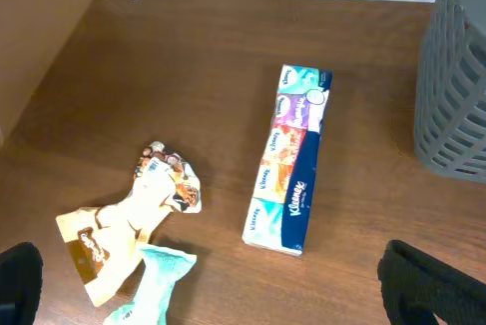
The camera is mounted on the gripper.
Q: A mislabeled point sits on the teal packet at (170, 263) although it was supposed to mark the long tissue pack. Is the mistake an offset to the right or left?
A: left
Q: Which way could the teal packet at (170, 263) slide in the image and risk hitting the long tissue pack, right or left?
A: right
